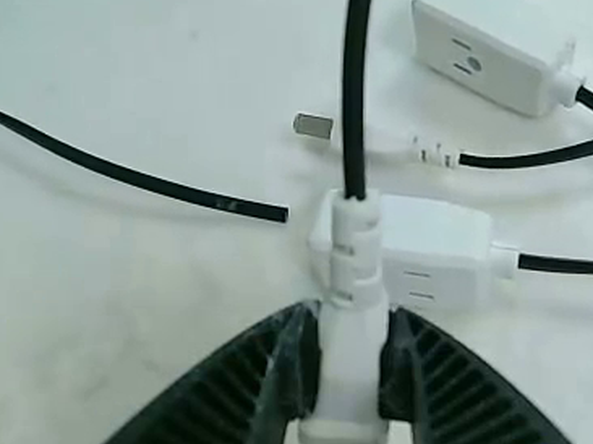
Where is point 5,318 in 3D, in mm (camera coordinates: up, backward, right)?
(-32, -253, -94)

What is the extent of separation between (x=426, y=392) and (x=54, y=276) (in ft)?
0.568

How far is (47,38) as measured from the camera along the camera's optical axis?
298 mm

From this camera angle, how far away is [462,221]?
19.0 cm

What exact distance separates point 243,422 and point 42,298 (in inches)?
6.48

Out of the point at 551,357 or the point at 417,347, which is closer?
the point at 417,347

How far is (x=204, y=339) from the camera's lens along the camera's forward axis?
0.746 feet

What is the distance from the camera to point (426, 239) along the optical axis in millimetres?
189

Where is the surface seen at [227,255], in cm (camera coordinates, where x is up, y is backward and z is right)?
(-1.1, -23.7, -2.2)

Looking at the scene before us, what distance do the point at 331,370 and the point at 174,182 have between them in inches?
5.31

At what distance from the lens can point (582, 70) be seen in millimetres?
224

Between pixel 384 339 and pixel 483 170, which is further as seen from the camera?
pixel 483 170

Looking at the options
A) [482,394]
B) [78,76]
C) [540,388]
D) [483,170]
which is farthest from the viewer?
[78,76]

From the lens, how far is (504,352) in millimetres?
197

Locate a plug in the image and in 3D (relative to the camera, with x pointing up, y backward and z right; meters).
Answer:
(342, 409), at (-0.034, -0.133, 0.008)

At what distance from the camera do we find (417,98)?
9.37 inches

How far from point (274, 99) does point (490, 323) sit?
0.108 m

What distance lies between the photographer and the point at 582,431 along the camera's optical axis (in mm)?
184
